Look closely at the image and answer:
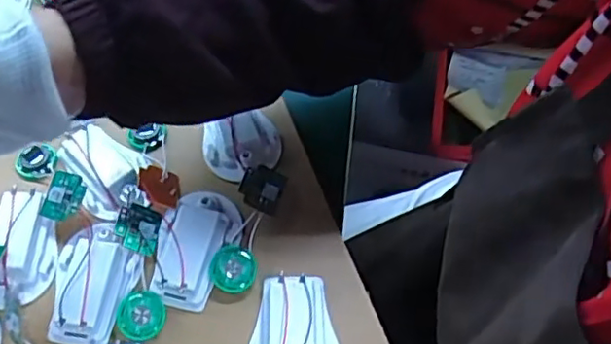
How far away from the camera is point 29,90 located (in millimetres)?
261

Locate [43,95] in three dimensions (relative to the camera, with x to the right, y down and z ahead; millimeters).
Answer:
(-118, -34, 266)

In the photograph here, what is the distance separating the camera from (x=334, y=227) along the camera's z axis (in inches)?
15.67

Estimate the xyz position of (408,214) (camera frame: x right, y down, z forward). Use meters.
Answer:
(0.095, 0.039, 0.590)

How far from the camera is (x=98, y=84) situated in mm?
293

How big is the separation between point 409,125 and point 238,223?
58.7 cm

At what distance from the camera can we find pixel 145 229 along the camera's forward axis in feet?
1.288

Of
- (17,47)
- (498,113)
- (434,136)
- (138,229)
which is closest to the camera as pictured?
(17,47)

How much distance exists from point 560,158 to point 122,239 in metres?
0.253

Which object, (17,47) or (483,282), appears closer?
(17,47)

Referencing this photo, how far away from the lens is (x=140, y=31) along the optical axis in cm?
28.2

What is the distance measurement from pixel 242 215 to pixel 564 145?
0.657 ft

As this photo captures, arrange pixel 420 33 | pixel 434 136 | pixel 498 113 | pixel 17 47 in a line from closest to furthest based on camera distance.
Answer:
pixel 17 47 < pixel 420 33 < pixel 434 136 < pixel 498 113

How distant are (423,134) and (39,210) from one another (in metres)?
0.672

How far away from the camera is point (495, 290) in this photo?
307 mm

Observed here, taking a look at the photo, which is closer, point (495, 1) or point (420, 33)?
point (495, 1)

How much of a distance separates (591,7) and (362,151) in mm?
693

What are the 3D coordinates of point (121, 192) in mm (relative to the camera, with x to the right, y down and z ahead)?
(-125, 14, 407)

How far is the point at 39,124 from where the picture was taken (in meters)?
0.276

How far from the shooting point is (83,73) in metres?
0.281

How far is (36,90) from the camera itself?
26.3 cm

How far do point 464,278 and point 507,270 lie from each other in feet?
0.089
